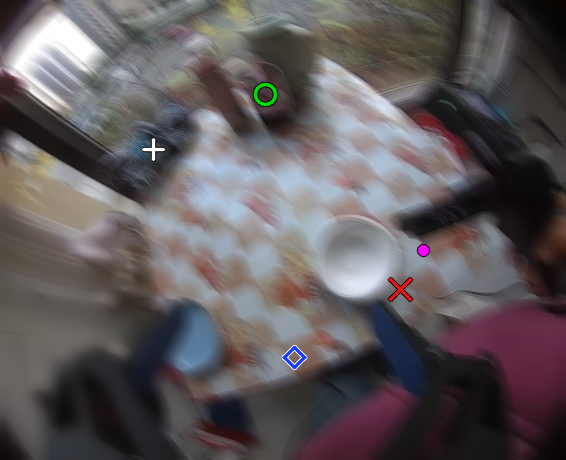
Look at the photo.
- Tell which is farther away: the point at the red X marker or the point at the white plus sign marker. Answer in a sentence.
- Ranking the point at the red X marker and the point at the white plus sign marker by depth, the farther comes out as the point at the white plus sign marker.
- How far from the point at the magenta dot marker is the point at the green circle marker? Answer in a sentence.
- The segment joining the point at the green circle marker and the point at the magenta dot marker has a length of 45.2 centimeters.
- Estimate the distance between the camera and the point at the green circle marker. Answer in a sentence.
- The distance between the lens and the point at the green circle marker is 39.7 centimeters.
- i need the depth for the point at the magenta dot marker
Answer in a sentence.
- The distance from the camera to the point at the magenta dot marker is 33.4 centimeters.
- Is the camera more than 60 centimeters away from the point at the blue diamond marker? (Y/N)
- N.
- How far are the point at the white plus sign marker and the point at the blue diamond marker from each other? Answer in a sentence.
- The actual distance between the point at the white plus sign marker and the point at the blue diamond marker is close to 62.7 centimeters.
